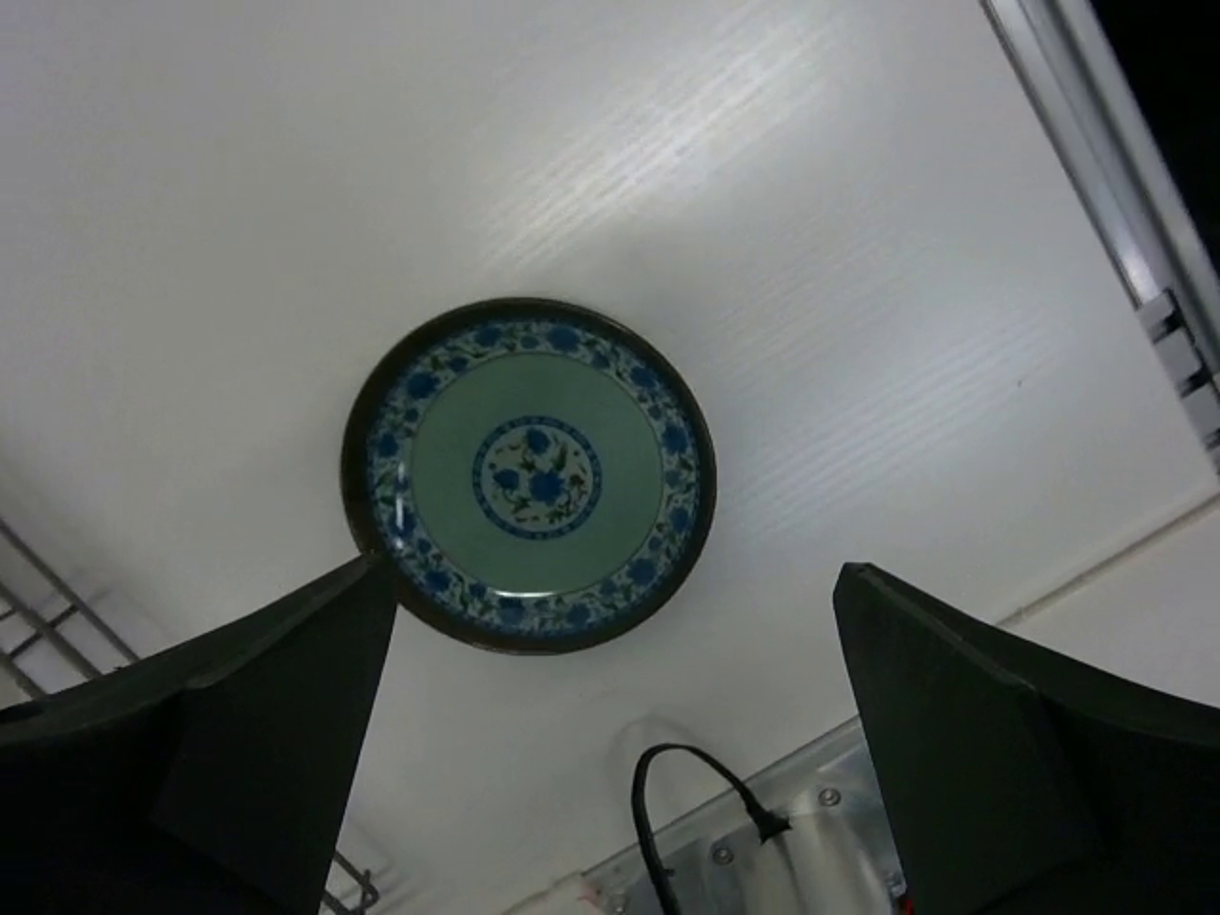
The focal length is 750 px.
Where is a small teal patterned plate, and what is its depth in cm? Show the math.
Location: (530, 462)
Edge pixels: (342, 476), (713, 476)
Size in the image = 713 - 342 = 371 px
Actual size ~ 14.9 cm
Distance = focal length * actual size / size in the image = 750 * 14.9 / 371 = 30.1 cm
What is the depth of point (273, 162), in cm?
27.5
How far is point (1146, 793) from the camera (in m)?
0.061
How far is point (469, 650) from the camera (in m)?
0.337
